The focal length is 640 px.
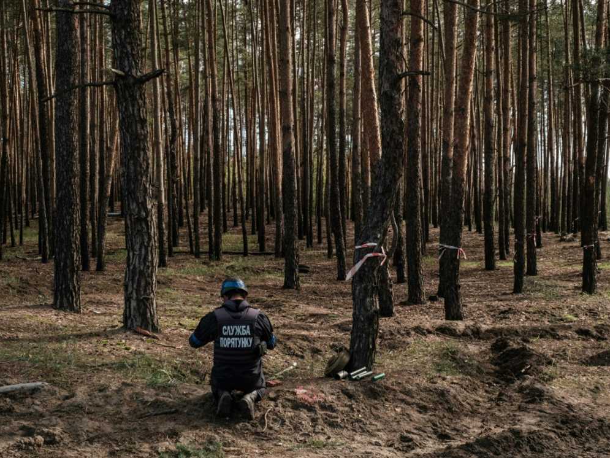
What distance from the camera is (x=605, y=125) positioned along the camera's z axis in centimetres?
1266

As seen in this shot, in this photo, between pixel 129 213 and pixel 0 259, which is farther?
pixel 0 259

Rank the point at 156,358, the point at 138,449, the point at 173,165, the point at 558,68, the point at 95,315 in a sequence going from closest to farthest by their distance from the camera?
the point at 138,449 → the point at 156,358 → the point at 95,315 → the point at 173,165 → the point at 558,68

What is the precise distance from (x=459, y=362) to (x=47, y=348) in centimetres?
431

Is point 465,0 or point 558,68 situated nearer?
point 465,0

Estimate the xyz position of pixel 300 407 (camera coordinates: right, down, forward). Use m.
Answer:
(-0.04, 1.48, 5.31)

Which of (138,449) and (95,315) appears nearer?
(138,449)

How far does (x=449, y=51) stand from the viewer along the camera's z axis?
9.86m

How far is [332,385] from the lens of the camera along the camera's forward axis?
5.75 meters

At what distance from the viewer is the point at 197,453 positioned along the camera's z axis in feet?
14.7

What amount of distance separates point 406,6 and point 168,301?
12.9 meters

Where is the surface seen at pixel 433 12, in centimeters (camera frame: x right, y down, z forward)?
(351, -591, 1750)

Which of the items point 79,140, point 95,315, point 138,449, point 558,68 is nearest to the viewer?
point 138,449

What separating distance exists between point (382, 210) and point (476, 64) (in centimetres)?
2087

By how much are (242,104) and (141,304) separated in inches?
1281

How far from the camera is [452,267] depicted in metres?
8.72

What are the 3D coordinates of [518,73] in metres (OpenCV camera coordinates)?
(4.91, -3.56, 14.69)

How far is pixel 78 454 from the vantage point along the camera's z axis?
4.44m

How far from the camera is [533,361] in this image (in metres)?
6.98

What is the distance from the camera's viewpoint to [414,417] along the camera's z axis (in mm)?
5508

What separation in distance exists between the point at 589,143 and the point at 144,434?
32.0 feet

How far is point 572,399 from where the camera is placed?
590cm

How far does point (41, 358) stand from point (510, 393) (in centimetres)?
451
